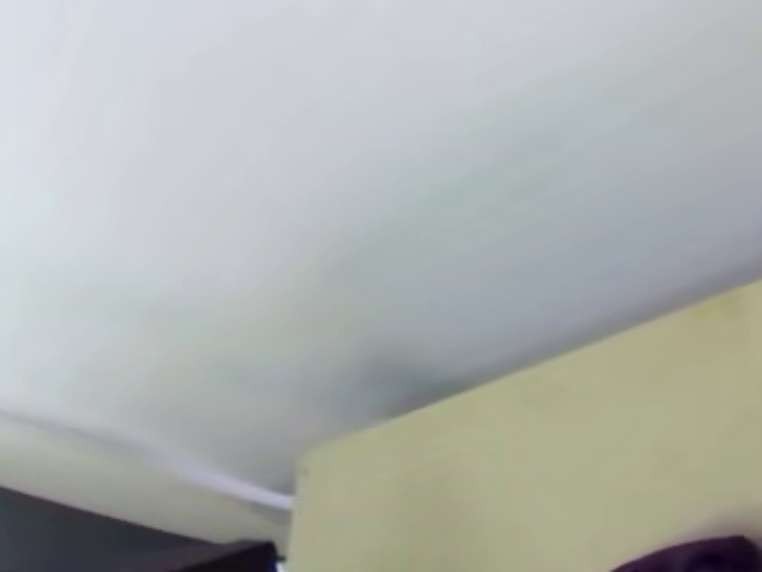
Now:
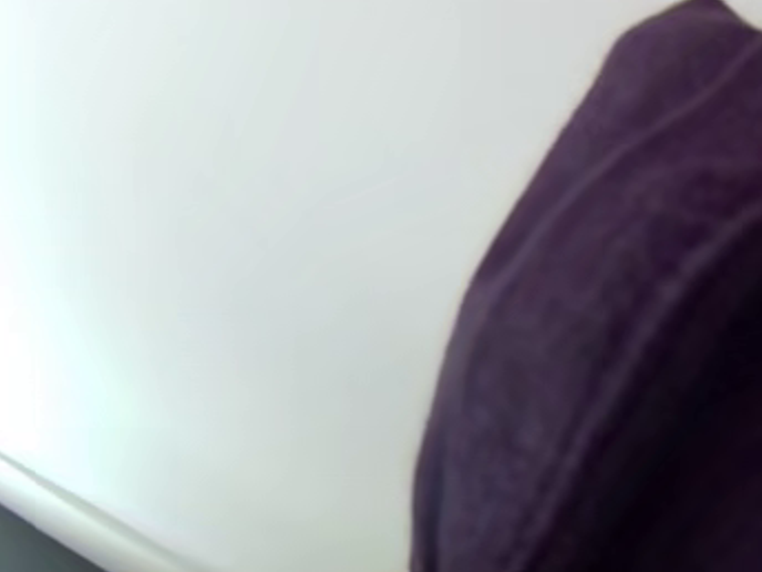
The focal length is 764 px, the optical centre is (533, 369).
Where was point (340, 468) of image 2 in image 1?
[109, 172]
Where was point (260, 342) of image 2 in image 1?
out of view
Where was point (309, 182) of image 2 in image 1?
out of view
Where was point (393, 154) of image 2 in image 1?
out of view
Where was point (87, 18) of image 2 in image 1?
out of view
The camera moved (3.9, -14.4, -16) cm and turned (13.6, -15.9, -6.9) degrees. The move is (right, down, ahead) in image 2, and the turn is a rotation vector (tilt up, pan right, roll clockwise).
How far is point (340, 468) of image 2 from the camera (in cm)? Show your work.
In image 1: (109, 172)
Lens distortion: too large to triangulate
Depth by eye ≈ 73.0 cm
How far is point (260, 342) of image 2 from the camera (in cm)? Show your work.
In image 1: out of view, so can't triangulate
Depth by eye ≈ 58.7 cm
